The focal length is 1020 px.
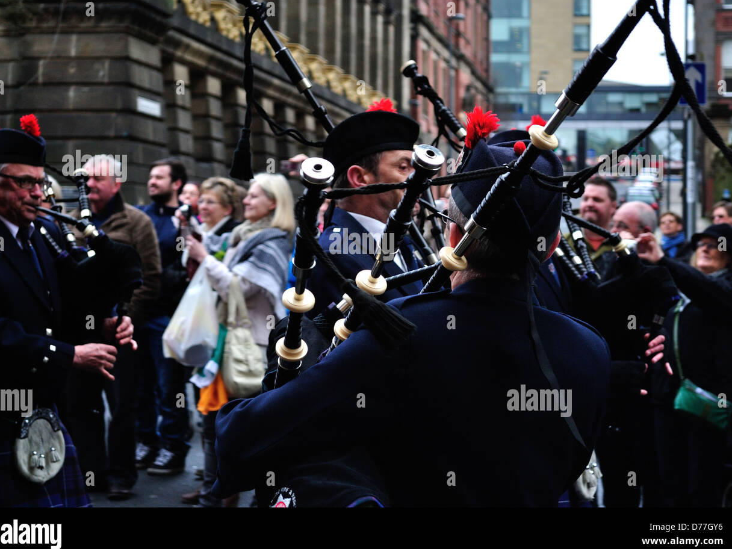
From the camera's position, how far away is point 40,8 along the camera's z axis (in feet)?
58.4

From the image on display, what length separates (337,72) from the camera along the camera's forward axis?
35.8m

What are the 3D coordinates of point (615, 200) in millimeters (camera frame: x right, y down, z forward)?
(1662, -495, 6834)

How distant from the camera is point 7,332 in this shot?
160 inches

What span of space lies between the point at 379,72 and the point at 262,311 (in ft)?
124

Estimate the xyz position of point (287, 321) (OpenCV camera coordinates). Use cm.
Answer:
(-20, 12, 265)

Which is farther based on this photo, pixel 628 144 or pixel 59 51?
pixel 59 51

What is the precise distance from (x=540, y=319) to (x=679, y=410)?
4.44 metres

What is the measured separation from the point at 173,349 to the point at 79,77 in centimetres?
1203

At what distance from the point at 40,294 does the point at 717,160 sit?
35216 millimetres

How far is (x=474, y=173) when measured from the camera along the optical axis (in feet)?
7.10

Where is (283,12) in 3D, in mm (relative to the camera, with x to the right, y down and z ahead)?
(-2592, -8209, 32069)

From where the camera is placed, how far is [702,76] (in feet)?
40.4

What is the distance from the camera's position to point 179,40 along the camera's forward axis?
68.3 ft

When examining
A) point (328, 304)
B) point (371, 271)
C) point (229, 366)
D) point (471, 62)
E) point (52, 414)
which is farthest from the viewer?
point (471, 62)

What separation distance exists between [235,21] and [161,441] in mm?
17557

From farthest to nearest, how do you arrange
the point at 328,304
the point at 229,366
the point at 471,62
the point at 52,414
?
the point at 471,62 → the point at 229,366 → the point at 52,414 → the point at 328,304

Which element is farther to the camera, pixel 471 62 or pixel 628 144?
pixel 471 62

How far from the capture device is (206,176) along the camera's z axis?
22263 millimetres

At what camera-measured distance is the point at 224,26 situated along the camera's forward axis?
23.7 metres

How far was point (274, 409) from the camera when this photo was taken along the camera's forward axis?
7.17 ft

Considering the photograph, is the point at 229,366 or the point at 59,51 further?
the point at 59,51

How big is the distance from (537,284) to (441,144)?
49403 millimetres
